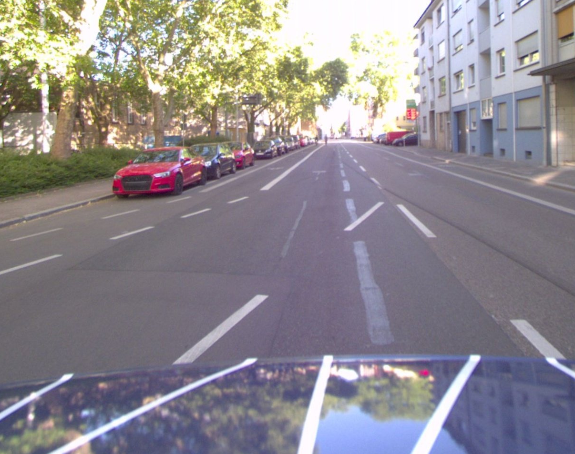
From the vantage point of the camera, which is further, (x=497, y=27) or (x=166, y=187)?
(x=497, y=27)

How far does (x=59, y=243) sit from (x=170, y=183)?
4626 mm

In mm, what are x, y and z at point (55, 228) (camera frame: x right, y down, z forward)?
(-4741, -82, 9760)

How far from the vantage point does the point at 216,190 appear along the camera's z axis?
1456 cm

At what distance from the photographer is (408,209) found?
946cm

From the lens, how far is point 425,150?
3558 centimetres

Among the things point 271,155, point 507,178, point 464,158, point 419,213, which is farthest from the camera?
point 271,155

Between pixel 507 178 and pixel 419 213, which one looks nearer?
pixel 419 213

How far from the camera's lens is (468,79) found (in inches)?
1011

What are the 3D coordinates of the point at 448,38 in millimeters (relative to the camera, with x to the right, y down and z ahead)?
(12276, -14168, 29661)

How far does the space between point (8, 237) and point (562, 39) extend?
59.6ft

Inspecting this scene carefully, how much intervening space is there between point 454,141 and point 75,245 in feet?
93.2

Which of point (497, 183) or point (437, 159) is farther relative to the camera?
point (437, 159)

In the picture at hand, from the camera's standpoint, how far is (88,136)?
4353 centimetres

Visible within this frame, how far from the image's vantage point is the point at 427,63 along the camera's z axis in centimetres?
3715

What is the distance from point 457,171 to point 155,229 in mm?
14258

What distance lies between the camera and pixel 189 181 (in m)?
14.0

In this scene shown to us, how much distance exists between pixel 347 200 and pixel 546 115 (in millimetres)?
10515

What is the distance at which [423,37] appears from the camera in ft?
127

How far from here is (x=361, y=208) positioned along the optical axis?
9865 mm

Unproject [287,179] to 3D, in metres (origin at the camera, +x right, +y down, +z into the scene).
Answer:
(0.12, -1.95, 16.99)

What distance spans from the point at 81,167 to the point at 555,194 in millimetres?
15000

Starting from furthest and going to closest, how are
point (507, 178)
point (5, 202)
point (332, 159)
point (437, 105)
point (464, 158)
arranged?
1. point (437, 105)
2. point (332, 159)
3. point (464, 158)
4. point (507, 178)
5. point (5, 202)
